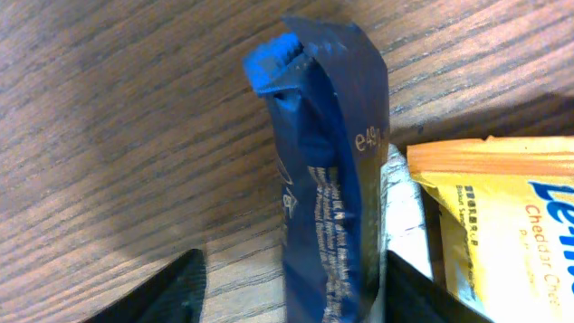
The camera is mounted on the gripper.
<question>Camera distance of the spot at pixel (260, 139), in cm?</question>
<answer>8.9 cm</answer>
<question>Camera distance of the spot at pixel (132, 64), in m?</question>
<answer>0.085 m</answer>
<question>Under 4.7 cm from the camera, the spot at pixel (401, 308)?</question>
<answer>no</answer>
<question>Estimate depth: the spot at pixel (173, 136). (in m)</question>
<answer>0.091 m</answer>
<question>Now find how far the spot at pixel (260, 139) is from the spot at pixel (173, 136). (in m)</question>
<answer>0.027 m</answer>
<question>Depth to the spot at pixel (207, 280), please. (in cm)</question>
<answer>10.6 cm</answer>
